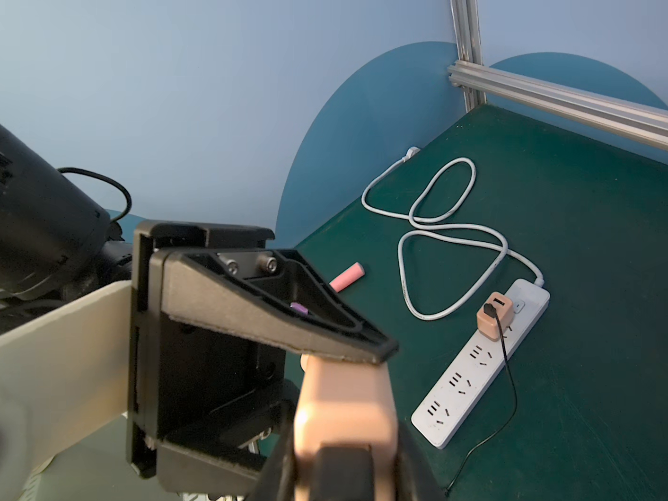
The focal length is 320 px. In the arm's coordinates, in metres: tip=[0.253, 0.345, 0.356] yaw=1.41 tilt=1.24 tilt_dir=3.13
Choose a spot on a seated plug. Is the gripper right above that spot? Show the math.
Seated plug: pixel (341, 484)
Going straight down, the gripper lands at: (354, 451)
Offset right in the picture ≈ 0.007 m (as if seen from straight overhead; perspective puts the point's pixel left of the landing spot)
Offset up in the picture ≈ -0.012 m
Picture right, in the arm's axes = (cos(yaw), sin(yaw)) = (cos(1.41), sin(1.41)) = (0.160, 0.987)
Picture up, in the arm's axes = (-sin(yaw), cos(yaw)) = (-0.987, 0.160)
Move = offset right × picture right + offset up × picture up = 0.007 × (0.160, 0.987) + (-0.012) × (-0.987, 0.160) = (0.013, 0.005) m
Target = tip + move = (0.253, 0.345) + (0.013, 0.005) = (0.266, 0.350) m
Length of the move = √(0.013² + 0.005²) = 0.014 m
Lined up (within 0.02 m)? 0.014 < 0.02, so yes
